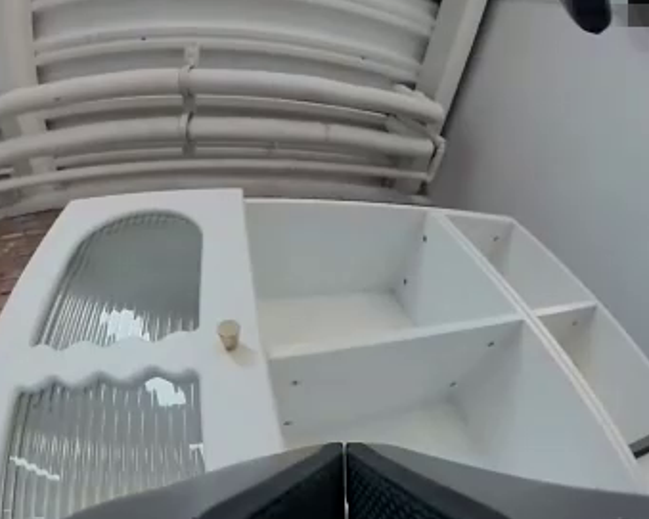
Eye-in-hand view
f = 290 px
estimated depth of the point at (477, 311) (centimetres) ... 47.1
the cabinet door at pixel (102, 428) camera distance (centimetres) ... 17.8
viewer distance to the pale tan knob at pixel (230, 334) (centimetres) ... 23.3
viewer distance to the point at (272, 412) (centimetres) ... 19.8
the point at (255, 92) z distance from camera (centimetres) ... 92.4
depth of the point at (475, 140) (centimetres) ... 118.7
